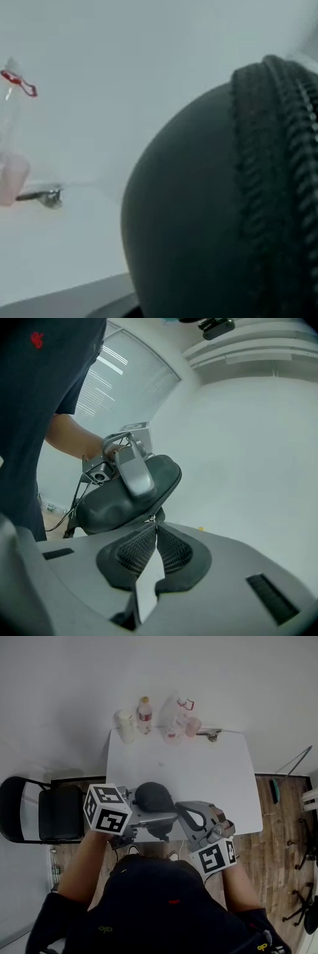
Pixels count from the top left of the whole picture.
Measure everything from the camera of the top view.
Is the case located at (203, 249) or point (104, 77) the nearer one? case located at (203, 249)
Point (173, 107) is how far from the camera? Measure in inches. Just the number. 37
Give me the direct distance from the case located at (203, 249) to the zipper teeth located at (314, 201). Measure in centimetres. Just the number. 3
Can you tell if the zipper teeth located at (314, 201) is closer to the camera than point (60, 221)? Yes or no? yes
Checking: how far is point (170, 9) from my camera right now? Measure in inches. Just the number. 24
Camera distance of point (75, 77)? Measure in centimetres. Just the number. 56
